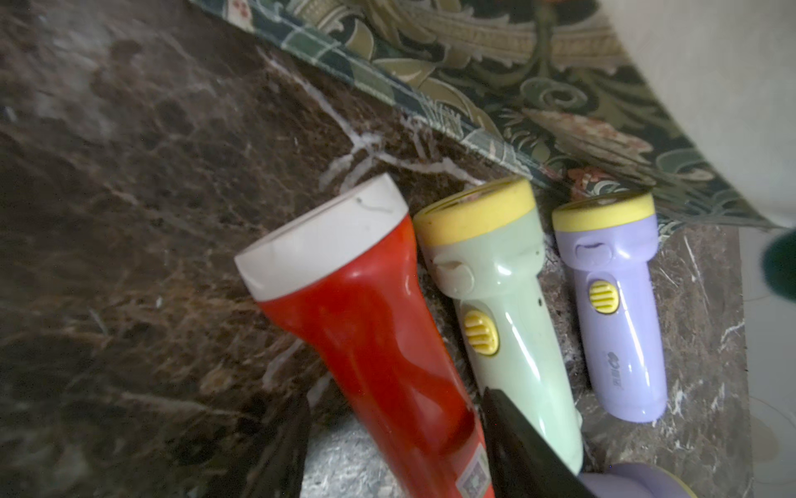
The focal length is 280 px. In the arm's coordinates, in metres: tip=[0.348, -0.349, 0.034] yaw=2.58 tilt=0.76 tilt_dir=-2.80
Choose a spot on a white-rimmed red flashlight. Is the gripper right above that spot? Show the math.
White-rimmed red flashlight: at (366, 323)
Spot straight below the gripper: (394, 406)
Error right in the image: about -0.020 m
Error up in the image: about 0.030 m
Image right, in the arm's axes = (cos(yaw), sin(yaw)) = (cos(2.58), sin(2.58)) = (-0.846, 0.533)
Image up, in the arm's axes = (-sin(yaw), cos(yaw)) = (-0.533, -0.846)
Move = error right * image right + error up * image up = -0.020 * (-0.846, 0.533) + 0.030 * (-0.533, -0.846) = (0.001, -0.036) m
Target = tip + move = (0.348, -0.349) + (0.001, -0.036) = (0.349, -0.385) m
Length of the move = sqrt(0.001^2 + (-0.036)^2) = 0.036 m
Lined up (within 0.02 m)? 0.036 >= 0.02, so no
